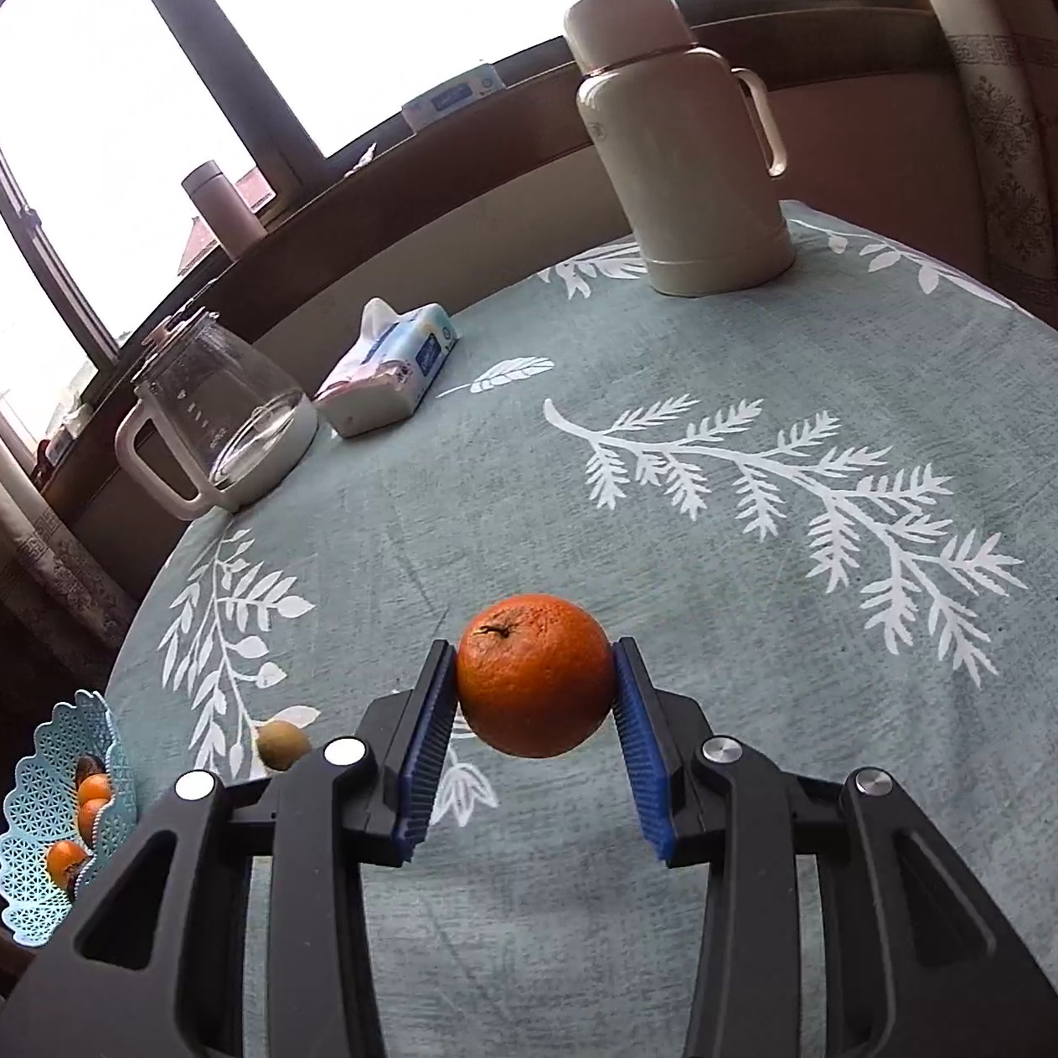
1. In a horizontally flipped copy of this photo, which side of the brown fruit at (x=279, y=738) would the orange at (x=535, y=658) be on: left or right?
left
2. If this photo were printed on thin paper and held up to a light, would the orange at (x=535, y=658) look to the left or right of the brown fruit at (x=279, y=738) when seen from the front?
right
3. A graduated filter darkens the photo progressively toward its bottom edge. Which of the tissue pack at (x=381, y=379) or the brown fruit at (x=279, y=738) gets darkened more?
the brown fruit
